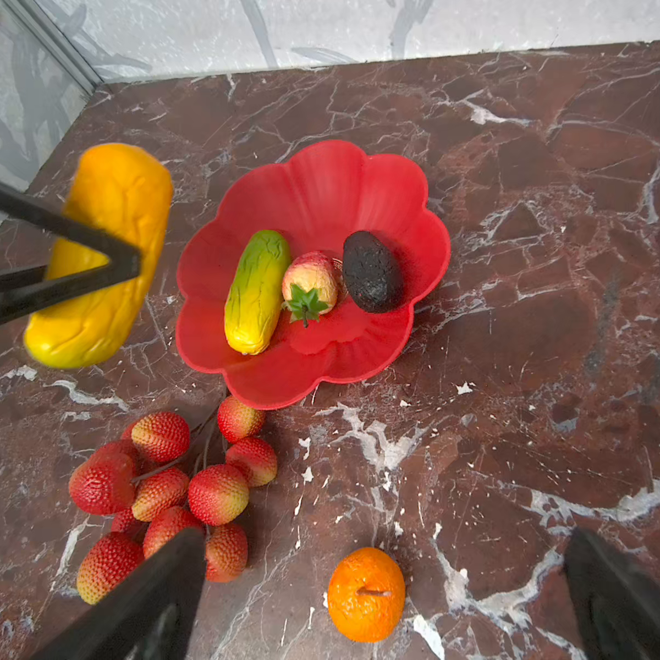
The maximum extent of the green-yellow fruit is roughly 117mm.
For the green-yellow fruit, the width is 46mm.
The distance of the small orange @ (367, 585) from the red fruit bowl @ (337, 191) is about 326mm.
